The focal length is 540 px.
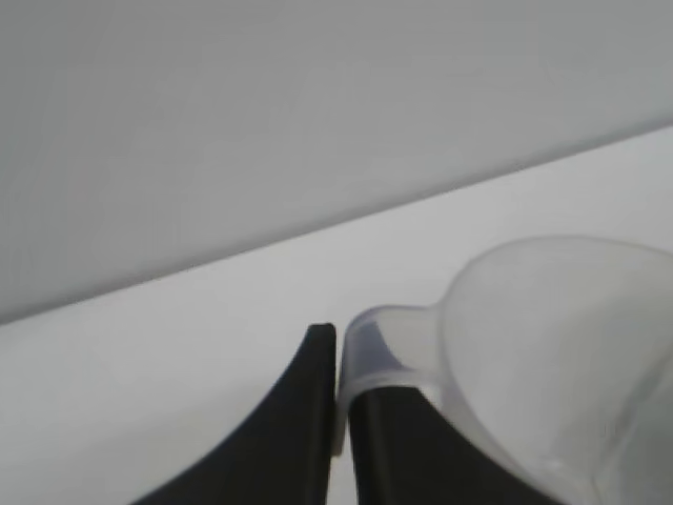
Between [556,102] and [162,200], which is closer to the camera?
[162,200]

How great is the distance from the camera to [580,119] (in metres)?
0.46

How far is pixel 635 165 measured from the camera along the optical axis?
44.4 cm

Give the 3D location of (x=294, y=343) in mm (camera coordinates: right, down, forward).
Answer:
(-28, 61, 317)

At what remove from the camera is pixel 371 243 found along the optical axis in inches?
15.06

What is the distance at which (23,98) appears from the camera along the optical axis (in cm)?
27.4

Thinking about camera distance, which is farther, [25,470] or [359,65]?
[359,65]

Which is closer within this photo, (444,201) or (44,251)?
(44,251)

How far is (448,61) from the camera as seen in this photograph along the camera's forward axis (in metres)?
0.37

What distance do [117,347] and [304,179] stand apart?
160 mm

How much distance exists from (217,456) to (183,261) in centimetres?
31.9

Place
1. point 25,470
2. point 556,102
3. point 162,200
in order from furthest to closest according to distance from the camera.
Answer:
point 556,102
point 162,200
point 25,470

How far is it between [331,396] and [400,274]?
10.43 inches

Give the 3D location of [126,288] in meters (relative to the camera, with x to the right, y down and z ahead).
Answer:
(-0.142, 0.033, 0.357)

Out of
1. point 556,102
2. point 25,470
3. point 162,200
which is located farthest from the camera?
point 556,102

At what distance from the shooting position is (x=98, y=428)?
0.919 ft

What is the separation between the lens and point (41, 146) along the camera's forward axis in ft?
0.96

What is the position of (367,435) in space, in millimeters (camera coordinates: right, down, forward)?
(4, 29, 79)

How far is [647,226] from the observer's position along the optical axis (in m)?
0.38

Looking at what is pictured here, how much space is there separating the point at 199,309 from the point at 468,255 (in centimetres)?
18.0

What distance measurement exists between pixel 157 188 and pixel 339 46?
14.2cm

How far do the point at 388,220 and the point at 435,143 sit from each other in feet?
0.23

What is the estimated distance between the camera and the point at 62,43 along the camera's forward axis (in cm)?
26.8
